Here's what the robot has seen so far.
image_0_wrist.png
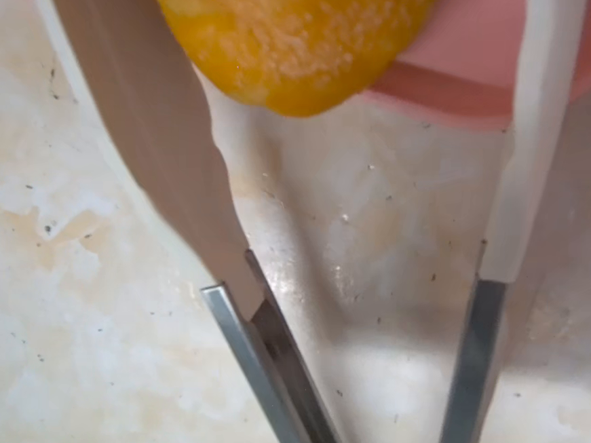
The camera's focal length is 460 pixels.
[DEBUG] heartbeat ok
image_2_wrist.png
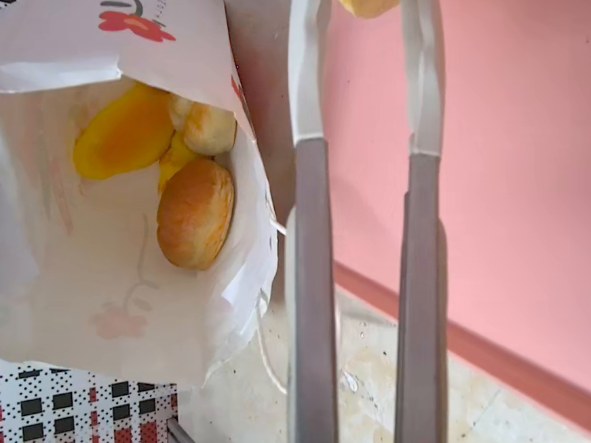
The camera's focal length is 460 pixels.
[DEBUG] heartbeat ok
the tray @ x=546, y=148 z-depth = 164 millimeters
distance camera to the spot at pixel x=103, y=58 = 246 millimeters
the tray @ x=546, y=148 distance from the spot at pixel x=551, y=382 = 84 millimeters
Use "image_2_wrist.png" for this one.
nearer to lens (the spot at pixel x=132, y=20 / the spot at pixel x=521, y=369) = the spot at pixel x=521, y=369
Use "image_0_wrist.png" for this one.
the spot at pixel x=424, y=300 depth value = 126 millimeters
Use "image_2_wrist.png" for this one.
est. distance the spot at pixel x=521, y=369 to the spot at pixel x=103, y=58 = 236 millimeters
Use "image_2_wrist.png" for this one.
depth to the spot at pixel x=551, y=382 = 158 millimeters
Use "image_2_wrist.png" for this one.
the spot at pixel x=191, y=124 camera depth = 403 millimeters
